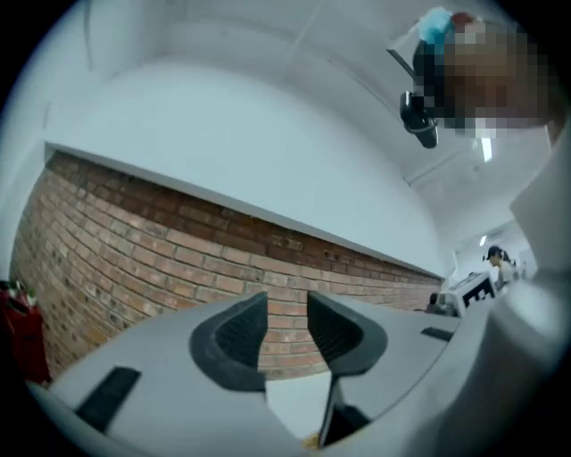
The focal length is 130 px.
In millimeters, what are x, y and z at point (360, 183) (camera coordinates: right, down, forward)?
(486, -288, 790)

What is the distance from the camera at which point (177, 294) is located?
37.5 cm

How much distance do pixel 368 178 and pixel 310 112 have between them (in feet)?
2.220

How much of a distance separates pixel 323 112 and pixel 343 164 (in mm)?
648

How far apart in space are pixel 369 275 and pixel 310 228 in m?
0.593

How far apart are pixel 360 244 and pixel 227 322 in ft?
2.249

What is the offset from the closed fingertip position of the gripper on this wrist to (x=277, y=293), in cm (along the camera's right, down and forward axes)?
(-4.3, 22.0, 41.6)

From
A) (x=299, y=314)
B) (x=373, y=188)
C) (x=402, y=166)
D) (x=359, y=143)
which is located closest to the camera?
(x=299, y=314)

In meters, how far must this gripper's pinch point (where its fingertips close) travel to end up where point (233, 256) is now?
0.458

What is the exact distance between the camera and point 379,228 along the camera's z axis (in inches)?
28.77

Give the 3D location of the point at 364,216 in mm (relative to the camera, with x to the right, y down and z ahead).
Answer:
(439, -62, 694)

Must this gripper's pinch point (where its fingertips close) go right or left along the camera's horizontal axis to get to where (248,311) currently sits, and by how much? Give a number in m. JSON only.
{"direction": "left", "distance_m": 0.033}

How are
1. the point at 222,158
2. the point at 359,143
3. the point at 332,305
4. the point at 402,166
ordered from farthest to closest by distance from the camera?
the point at 402,166
the point at 359,143
the point at 222,158
the point at 332,305

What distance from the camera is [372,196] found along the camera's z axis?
2.644 feet

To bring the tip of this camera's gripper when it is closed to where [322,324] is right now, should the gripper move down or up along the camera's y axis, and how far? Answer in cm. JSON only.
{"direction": "down", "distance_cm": 1.8}

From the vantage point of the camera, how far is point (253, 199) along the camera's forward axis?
46.1 cm

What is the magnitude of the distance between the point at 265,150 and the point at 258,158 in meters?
0.067

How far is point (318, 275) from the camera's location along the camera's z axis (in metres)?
0.629

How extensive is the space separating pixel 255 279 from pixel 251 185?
36.7cm

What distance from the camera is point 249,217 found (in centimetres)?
58.6

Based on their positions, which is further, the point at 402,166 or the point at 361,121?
the point at 402,166

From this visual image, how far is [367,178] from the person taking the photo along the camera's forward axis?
85.1 cm

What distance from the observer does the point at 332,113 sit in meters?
1.015

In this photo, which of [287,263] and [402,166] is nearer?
[287,263]

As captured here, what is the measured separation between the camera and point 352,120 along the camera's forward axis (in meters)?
1.218

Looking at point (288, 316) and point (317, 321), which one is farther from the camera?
point (288, 316)

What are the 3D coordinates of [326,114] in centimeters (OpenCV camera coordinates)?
(34.7, -98.7, 94.7)
